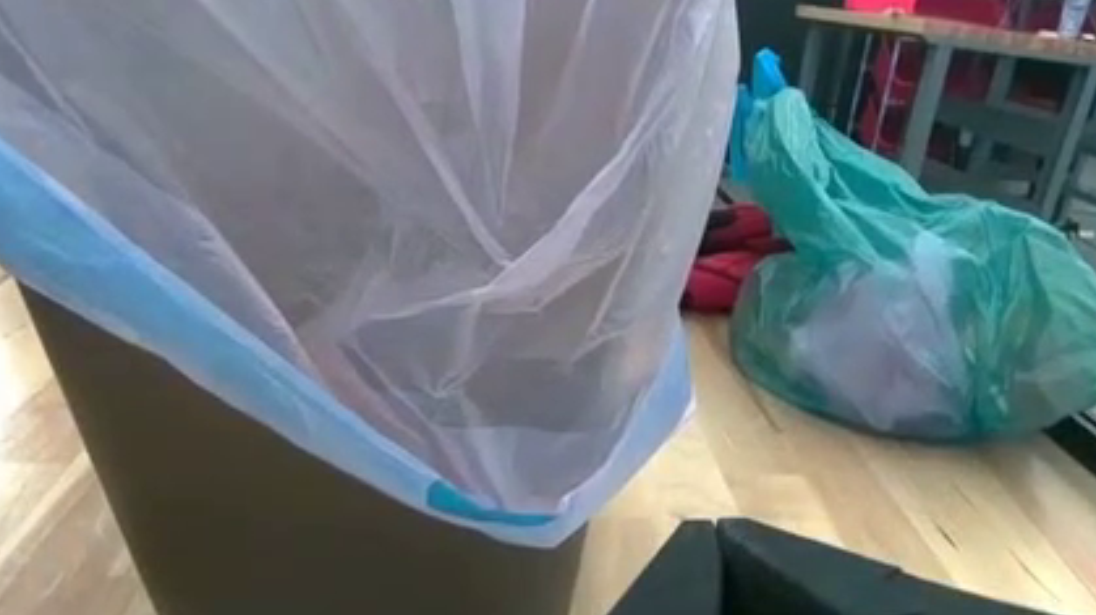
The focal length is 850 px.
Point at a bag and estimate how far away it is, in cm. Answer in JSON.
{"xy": [932, 325], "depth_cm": 46.0}
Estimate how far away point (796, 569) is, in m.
0.079
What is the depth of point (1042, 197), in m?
3.392
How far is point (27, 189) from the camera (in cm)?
17.0
